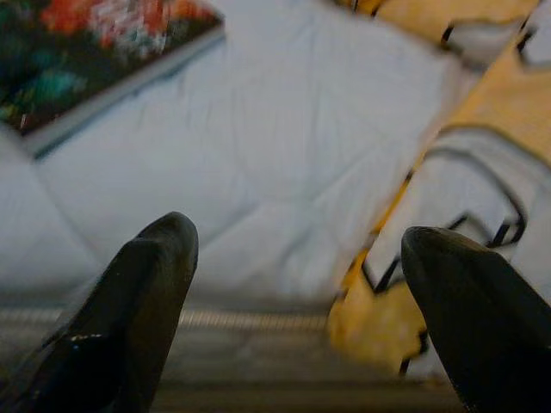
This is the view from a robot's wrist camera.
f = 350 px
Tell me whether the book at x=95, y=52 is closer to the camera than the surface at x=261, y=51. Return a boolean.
true
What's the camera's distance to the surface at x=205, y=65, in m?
about 0.31 m
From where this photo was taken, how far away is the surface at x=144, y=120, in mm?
about 260 mm
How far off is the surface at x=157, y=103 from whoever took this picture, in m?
about 0.27 m
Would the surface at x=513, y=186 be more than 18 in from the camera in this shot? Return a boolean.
false
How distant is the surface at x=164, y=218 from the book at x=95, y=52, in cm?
about 24 cm
